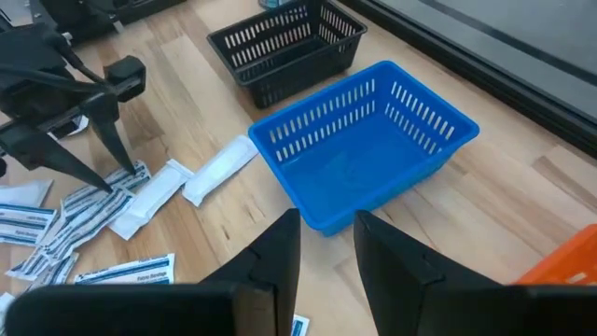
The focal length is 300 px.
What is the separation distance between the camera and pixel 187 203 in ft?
0.960

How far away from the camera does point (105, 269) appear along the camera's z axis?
0.857ft

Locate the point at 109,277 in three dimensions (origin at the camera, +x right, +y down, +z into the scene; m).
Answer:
(-0.164, 0.093, 0.256)

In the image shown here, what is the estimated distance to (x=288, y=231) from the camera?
8.5 cm

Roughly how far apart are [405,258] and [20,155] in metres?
0.319

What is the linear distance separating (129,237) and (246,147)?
5.49 inches

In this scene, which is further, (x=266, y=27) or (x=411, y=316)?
(x=266, y=27)

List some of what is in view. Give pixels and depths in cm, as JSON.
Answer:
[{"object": "blue tray", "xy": [368, 135], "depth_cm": 31.0}, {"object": "black tray", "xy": [281, 47], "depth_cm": 40.5}]

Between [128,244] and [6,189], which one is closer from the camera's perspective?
[128,244]

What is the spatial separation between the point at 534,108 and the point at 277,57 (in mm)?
300

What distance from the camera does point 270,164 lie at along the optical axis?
235mm

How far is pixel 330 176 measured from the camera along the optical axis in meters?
0.289

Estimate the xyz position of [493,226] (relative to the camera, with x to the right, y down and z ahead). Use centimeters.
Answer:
(16.2, 4.8, 25.2)

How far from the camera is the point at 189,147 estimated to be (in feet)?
1.091

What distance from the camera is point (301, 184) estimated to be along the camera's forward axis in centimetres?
28.7

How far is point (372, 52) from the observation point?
0.402 meters

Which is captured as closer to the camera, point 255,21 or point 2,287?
point 2,287

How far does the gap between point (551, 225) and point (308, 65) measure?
26.7 centimetres
